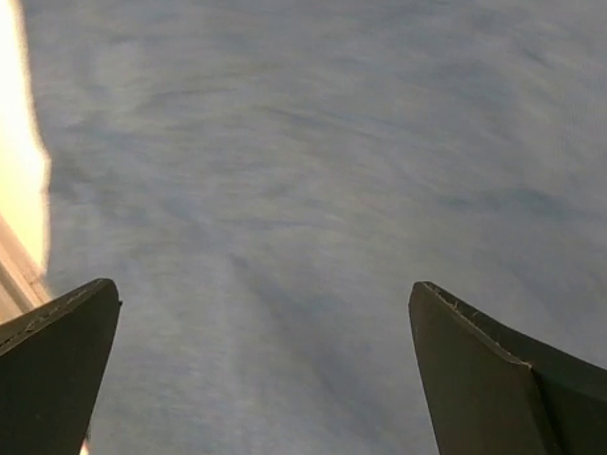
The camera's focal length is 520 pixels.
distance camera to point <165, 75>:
25.8 cm
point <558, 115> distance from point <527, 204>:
4.0 cm
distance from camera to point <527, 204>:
23.2 cm
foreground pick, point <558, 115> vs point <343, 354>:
point <558, 115>
